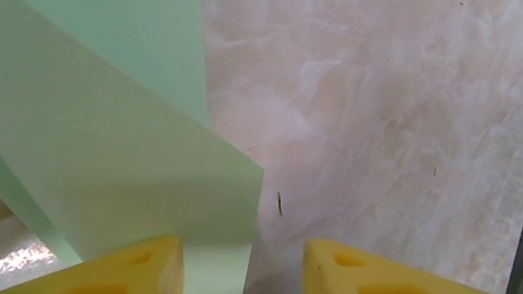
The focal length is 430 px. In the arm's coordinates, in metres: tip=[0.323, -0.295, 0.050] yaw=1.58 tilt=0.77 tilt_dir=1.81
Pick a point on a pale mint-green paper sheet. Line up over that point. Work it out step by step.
Pale mint-green paper sheet: at (74, 145)
Where the gripper would land: (222, 242)
Error right in the picture ~ -0.028 m
Error up in the picture ~ 0.029 m
Picture right, in the arm's axes = (cos(yaw), sin(yaw)) = (cos(1.58), sin(1.58)) = (-0.009, 1.000)
Picture up, in the arm's axes = (-sin(yaw), cos(yaw)) = (-1.000, -0.009)
Move = error right * picture right + error up * picture up = -0.028 * (-0.009, 1.000) + 0.029 * (-1.000, -0.009) = (-0.029, -0.028) m
New position = tip + move = (0.323, -0.295) + (-0.029, -0.028) = (0.294, -0.323) m
Distance to move = sqrt((-0.029)**2 + (-0.028)**2) = 0.040 m
Lined up before the move (within 0.02 m)? 0.040 >= 0.02, so no
